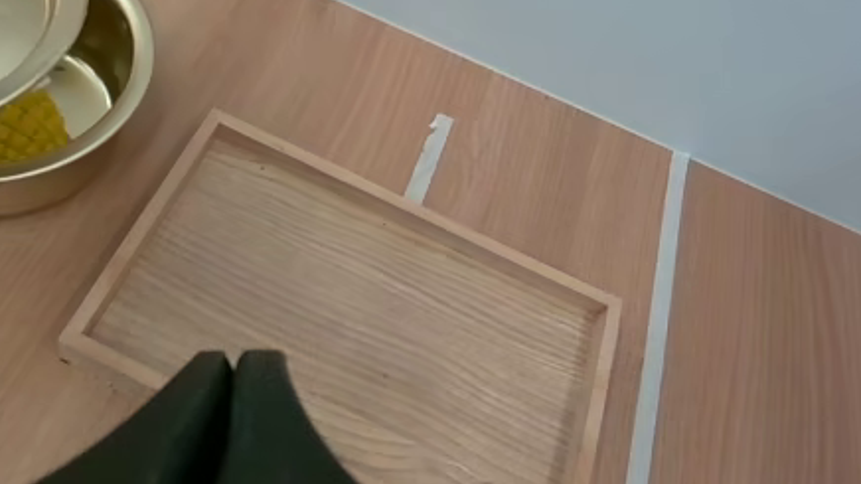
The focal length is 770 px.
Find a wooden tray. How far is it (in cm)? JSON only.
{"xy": [360, 326], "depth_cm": 40.8}
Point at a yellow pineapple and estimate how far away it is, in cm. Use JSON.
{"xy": [8, 131], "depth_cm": 37.3}
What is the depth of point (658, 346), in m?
0.45
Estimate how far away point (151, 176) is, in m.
0.44
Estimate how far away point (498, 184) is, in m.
0.49
